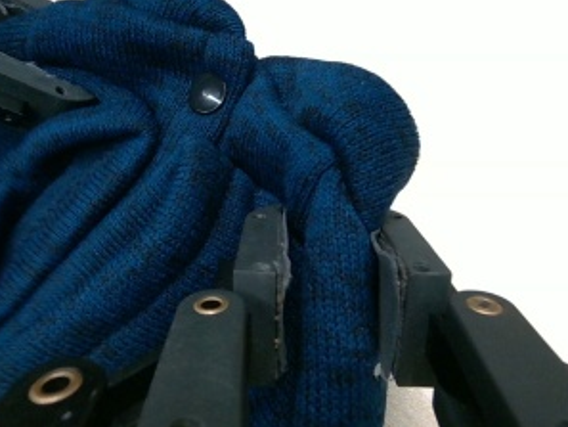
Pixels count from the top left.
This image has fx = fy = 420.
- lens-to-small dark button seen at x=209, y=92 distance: 11.0 cm
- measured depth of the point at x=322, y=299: 8.5 cm
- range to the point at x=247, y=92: 10.7 cm
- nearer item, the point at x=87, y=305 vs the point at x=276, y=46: The point at x=87, y=305
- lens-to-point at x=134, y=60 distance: 11.5 cm
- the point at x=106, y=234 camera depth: 10.1 cm
